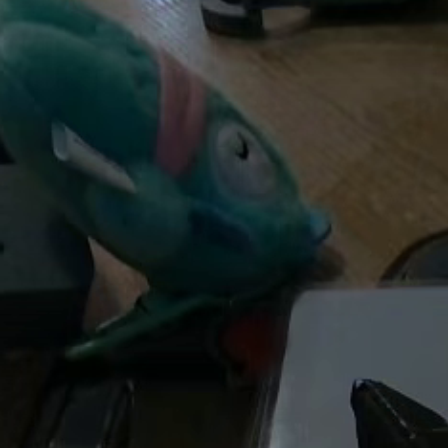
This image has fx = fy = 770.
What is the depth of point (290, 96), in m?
0.328
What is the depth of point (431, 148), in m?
0.276
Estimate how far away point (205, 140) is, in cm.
19.7
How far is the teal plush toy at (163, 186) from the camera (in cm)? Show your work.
Actual size: about 8.4 cm
Opposite edges: (100, 13), (212, 319)
Size in pixels = sqrt((212 - 100)^2 + (319 - 13)^2) = 326 px
Distance = focal length * actual size / size in pixels = 770 * 8.4 / 326 = 19.8 cm
